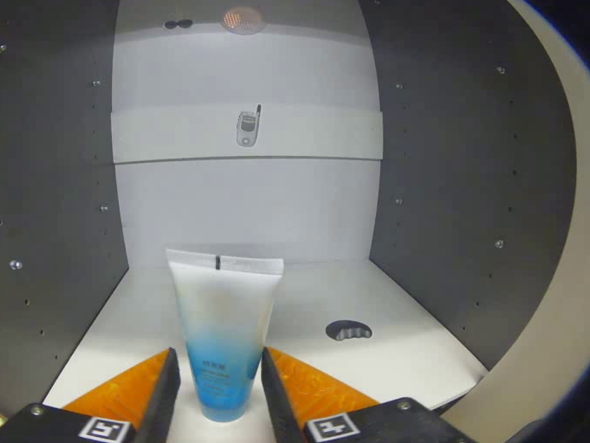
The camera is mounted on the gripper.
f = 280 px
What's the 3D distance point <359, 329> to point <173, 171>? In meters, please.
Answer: 0.28 meters
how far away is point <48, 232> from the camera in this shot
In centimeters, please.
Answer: 15 centimeters
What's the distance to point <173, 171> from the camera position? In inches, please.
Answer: 12 inches
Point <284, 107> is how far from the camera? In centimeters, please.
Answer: 32 centimeters
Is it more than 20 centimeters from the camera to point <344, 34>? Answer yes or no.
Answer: yes
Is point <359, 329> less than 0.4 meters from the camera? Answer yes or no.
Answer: yes
